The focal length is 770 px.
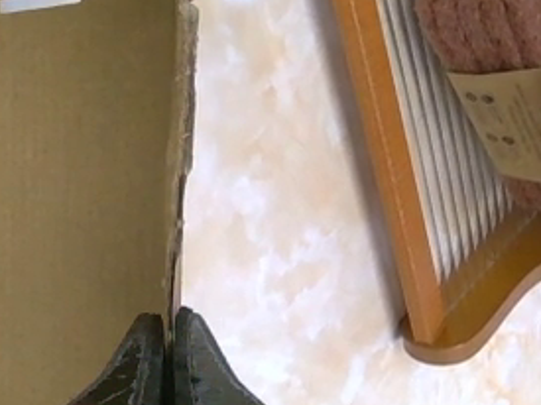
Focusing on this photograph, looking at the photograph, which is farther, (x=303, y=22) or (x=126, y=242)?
(x=303, y=22)

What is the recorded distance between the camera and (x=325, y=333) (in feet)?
1.209

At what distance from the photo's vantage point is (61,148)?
19.3 centimetres

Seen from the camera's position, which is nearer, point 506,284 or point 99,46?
point 99,46

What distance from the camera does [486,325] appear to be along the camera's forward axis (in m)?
0.396

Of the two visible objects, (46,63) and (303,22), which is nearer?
(46,63)

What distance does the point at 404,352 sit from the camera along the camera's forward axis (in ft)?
1.383

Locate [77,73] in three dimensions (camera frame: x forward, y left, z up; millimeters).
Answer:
(185, 47, 31)

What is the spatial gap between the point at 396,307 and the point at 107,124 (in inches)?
10.26

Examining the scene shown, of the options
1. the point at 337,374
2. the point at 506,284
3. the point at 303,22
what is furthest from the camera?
the point at 506,284

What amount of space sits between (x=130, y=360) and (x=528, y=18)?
0.882 feet

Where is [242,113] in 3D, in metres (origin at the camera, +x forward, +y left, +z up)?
(0.312, 0.012, 0.036)

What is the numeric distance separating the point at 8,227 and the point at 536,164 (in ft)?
0.912

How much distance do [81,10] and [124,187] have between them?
43 millimetres

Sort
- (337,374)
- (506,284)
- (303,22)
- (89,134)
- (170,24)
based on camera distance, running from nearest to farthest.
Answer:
(170,24), (89,134), (303,22), (337,374), (506,284)

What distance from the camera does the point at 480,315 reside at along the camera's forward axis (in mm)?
402

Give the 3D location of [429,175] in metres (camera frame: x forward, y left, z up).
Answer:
(0.400, -0.079, 0.013)

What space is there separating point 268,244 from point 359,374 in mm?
102

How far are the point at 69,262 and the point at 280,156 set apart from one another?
0.152 m

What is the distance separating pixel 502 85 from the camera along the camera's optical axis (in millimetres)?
362

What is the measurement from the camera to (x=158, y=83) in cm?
17.1

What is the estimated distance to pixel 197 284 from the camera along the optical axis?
0.304 meters

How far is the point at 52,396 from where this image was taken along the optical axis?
19.9cm
